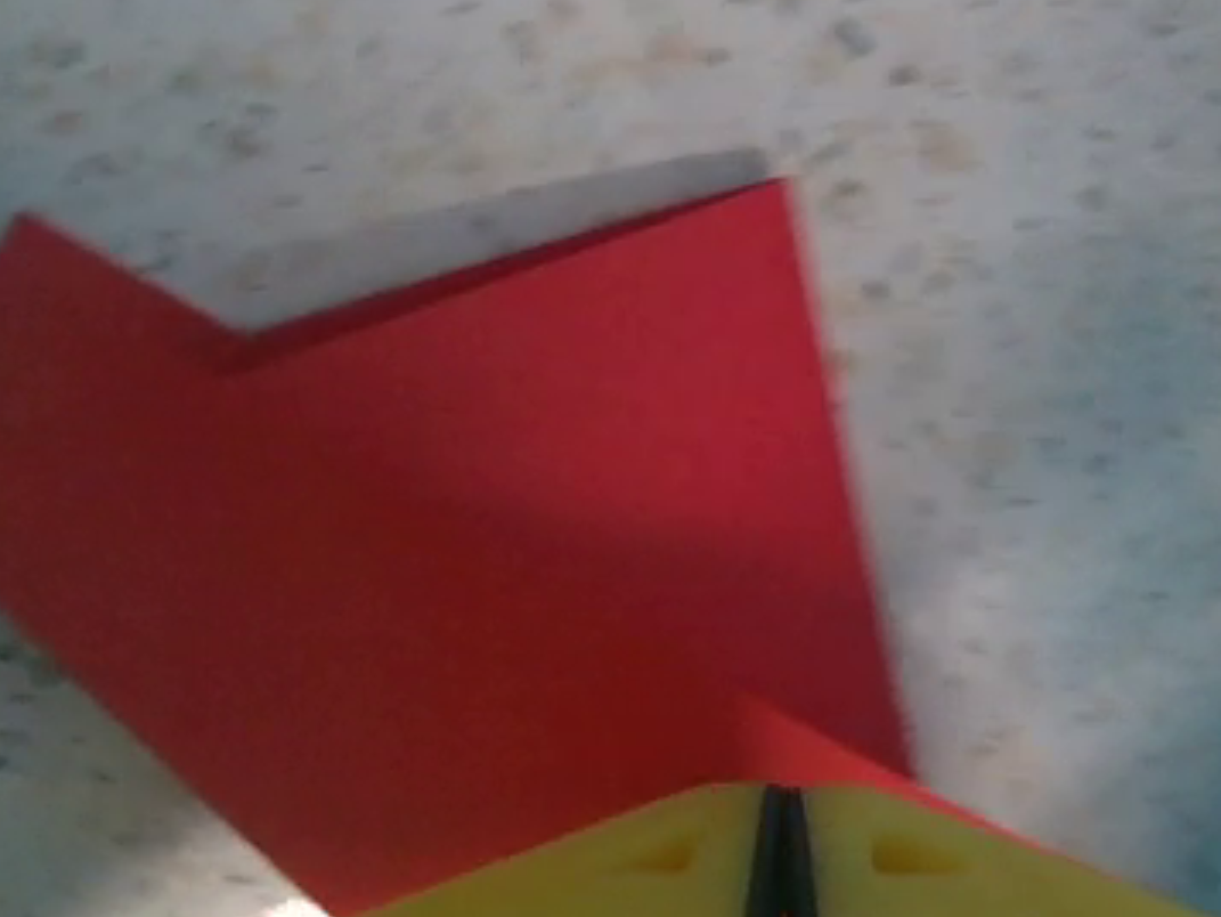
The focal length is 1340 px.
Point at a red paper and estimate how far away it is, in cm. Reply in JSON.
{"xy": [466, 566], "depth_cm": 10.9}
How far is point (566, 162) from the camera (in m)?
0.115
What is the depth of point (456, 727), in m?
0.109
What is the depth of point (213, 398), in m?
0.095
